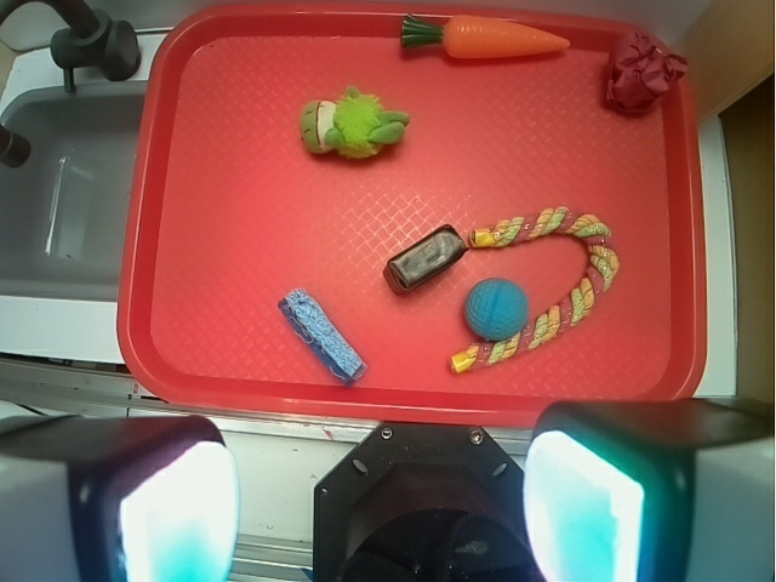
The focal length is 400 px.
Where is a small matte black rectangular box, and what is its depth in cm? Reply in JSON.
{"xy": [426, 260], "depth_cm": 24.5}
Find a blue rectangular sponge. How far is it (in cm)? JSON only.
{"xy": [323, 335], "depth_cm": 26.0}
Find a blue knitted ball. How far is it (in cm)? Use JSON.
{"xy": [496, 309], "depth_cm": 24.8}
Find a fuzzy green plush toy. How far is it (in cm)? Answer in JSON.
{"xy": [353, 124], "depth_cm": 26.5}
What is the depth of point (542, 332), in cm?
26.7
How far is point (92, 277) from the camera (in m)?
0.308
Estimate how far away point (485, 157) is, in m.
0.293
